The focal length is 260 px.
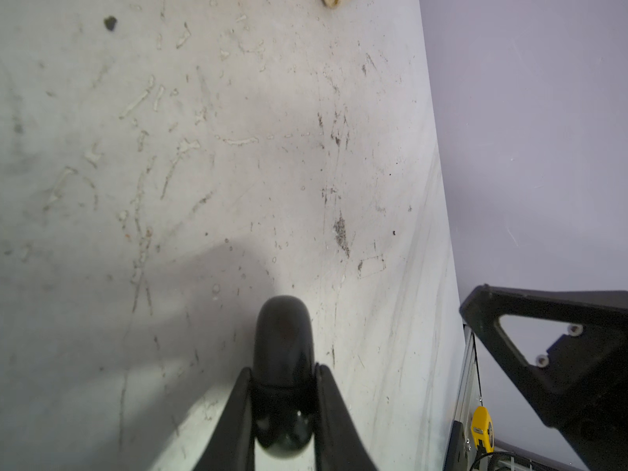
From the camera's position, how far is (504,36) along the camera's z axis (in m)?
0.42

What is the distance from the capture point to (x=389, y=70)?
285 mm

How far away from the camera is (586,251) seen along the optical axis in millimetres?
460

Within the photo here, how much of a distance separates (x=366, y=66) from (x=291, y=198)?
0.16 meters

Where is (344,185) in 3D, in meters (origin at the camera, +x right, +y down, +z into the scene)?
(0.020, -0.033, 0.191)

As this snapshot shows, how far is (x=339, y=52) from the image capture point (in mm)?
197

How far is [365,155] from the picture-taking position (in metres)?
0.22

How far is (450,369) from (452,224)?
251 mm

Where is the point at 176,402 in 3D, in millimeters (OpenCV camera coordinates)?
(-48, 54, 87)

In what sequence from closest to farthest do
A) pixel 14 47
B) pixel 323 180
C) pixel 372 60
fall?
pixel 14 47, pixel 323 180, pixel 372 60

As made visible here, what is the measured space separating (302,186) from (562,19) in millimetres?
482

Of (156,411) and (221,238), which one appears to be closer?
(156,411)

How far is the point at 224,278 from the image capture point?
0.346ft

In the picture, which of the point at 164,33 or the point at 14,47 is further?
the point at 164,33

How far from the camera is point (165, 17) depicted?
0.09 metres

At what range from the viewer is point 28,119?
0.06m

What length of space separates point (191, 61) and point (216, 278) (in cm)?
8.0

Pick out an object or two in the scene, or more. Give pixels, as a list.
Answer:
- closed round black charging case (283, 326)
